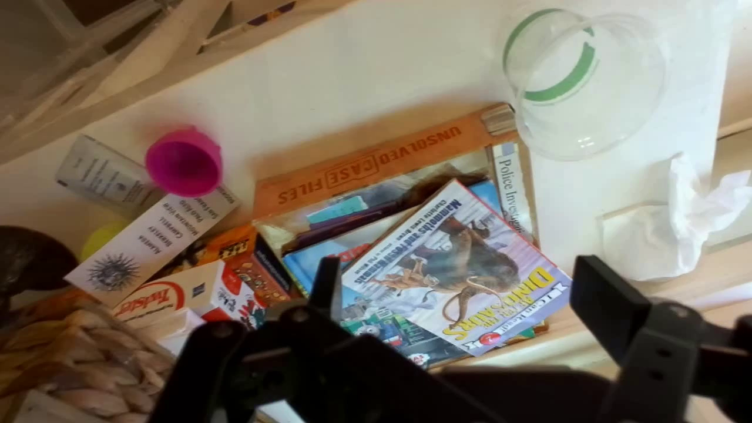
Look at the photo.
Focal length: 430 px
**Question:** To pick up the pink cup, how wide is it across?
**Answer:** 61 millimeters

